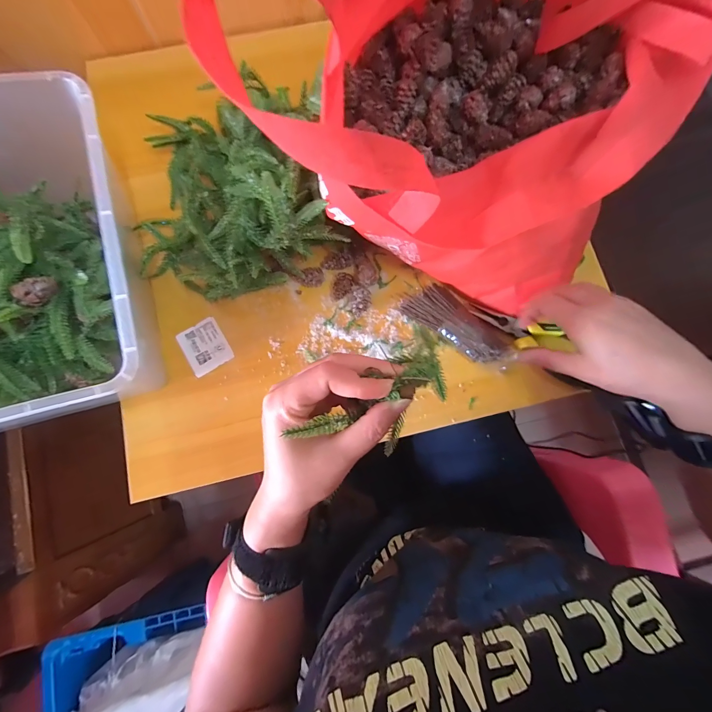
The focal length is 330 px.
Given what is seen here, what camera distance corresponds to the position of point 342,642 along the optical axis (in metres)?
0.205

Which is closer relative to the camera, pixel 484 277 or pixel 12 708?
pixel 484 277

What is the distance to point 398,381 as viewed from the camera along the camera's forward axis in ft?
0.652

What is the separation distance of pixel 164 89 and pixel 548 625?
0.635 meters

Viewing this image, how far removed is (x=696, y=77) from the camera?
0.294 m

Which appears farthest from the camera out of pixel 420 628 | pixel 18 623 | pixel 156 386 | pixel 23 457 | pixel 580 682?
pixel 23 457

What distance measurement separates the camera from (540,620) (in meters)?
0.189

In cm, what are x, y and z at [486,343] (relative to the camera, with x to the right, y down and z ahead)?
(14.7, -1.4, 37.5)

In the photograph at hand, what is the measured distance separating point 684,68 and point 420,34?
24.0 cm

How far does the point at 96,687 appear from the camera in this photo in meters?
0.487

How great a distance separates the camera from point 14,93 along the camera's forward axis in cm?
35.7

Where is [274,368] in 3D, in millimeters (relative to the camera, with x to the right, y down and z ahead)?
(-95, 15, 387)

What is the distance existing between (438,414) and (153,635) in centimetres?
56.5

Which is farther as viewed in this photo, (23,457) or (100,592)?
(100,592)

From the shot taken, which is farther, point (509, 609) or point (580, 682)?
point (509, 609)

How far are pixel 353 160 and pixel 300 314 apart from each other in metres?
0.258

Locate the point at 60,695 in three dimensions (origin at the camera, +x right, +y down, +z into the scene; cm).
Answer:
(-44.7, 51.5, 50.5)

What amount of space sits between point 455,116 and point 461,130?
0.051ft

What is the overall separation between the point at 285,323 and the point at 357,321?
8.6 cm

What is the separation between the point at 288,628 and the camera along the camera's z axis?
26.3 cm

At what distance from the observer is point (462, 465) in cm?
40.8

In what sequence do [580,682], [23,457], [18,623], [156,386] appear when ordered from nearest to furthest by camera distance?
[580,682], [156,386], [18,623], [23,457]

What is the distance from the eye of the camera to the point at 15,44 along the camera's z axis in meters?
0.439
